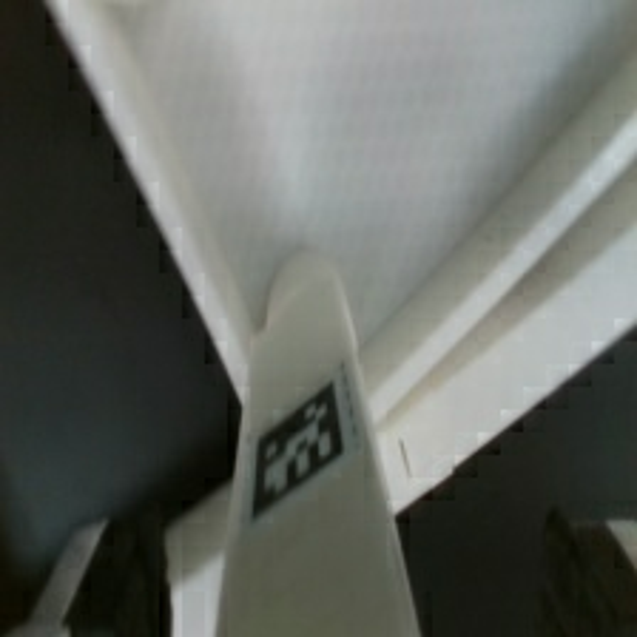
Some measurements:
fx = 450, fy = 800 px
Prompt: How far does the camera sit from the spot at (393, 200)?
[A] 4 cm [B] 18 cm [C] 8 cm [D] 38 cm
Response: B

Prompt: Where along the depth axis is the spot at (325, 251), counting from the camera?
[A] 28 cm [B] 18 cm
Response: B

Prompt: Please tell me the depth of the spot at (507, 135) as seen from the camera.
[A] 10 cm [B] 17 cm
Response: B

